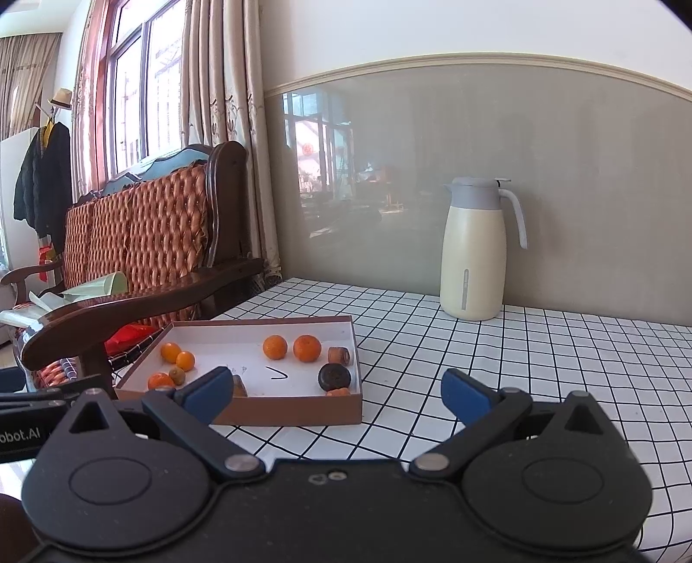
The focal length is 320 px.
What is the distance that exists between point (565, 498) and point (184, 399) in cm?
10.3

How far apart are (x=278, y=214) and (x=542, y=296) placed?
0.739m

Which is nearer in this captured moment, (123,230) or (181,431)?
(181,431)

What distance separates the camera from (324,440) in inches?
13.44

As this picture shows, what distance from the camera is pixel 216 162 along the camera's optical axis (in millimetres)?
754

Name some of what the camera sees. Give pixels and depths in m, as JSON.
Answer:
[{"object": "cream thermos jug", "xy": [474, 251], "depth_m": 0.555}, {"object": "shallow brown cardboard box", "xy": [294, 409], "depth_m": 0.352}]

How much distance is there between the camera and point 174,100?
1194mm

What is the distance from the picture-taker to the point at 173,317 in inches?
33.54

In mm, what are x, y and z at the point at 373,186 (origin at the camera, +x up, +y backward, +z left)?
(263, -756, -83)

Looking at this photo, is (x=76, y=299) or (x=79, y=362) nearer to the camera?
(x=79, y=362)

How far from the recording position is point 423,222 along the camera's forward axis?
72.5 cm

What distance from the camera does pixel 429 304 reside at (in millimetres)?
692

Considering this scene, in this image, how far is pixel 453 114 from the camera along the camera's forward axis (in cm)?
60.7

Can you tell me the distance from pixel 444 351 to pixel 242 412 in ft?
1.082

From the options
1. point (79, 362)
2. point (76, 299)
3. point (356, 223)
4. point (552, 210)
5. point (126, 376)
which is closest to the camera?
point (126, 376)

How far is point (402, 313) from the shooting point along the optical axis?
65.5cm

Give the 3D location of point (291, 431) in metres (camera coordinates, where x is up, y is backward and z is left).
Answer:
(-0.162, -0.356, 0.056)

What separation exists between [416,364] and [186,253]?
2.209 ft
